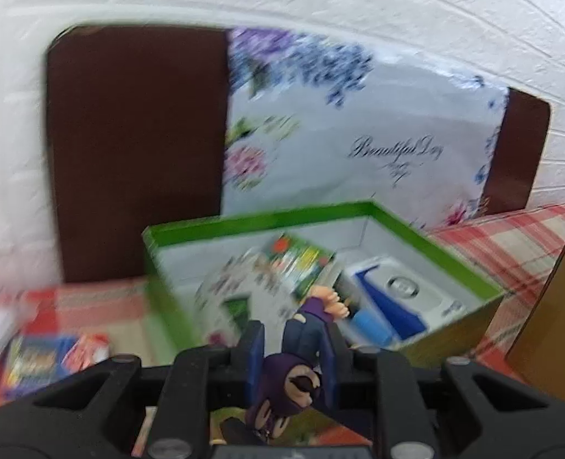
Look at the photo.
Euclidean distance the surface at (197, 402) to the surface at (58, 51) (metres): 0.318
Euclidean distance the surface at (457, 113) to the surface at (487, 10) (metres): 0.179
Euclidean distance the surface at (305, 12) to the surface at (478, 109) (metres): 0.324
farther from viewpoint the surface at (478, 109) vs the surface at (305, 12): surface at (478, 109)
farther item, the surface at (197, 402) vs the surface at (437, 99): surface at (437, 99)
camera range to the surface at (457, 113) (metres): 0.528
the surface at (487, 10) depth (from camera) (metres): 0.497
the surface at (58, 51) distance to camera (metres): 0.277
